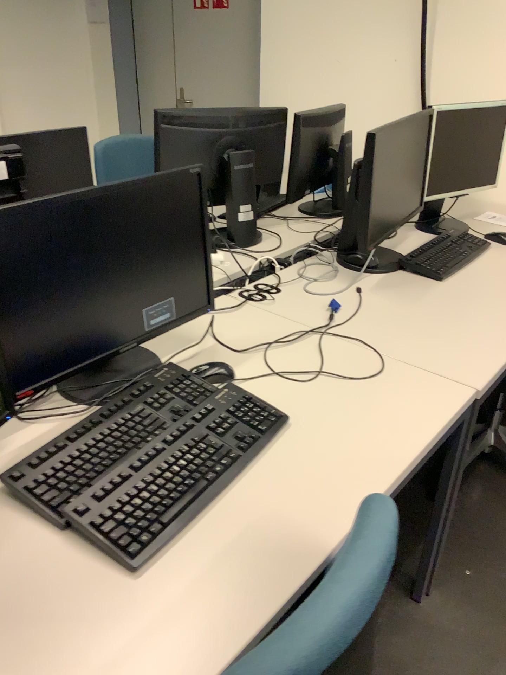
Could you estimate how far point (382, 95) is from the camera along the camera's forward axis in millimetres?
2859

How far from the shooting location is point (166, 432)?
1.09m

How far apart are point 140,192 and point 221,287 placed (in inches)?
26.5

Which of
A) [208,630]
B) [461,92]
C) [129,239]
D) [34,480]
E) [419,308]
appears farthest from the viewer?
[461,92]

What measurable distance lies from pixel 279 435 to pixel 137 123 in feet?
12.6

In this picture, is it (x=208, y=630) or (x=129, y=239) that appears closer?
(x=208, y=630)

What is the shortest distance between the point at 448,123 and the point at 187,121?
3.23ft

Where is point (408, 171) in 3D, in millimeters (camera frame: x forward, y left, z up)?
(2029, -562, 570)

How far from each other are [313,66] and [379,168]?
1634 mm

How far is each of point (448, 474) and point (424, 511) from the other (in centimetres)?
55

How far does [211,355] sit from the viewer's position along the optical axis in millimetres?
1416

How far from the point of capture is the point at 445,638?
5.04ft

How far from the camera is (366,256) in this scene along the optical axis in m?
1.88

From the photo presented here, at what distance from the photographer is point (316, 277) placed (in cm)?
191

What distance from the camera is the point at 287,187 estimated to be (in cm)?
234

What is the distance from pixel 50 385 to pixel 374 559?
2.79 ft

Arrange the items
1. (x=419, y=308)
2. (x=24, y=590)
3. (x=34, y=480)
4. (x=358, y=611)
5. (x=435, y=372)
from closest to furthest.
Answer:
(x=358, y=611), (x=24, y=590), (x=34, y=480), (x=435, y=372), (x=419, y=308)

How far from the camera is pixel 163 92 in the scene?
4.07 meters

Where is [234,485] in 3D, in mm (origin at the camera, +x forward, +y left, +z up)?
(1018, 31, -279)

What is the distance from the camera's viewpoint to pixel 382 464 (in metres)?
1.08

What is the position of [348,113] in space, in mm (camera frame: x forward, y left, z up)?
(2992, -508, 1148)

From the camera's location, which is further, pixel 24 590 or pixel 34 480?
pixel 34 480

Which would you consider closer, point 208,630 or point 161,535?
point 208,630
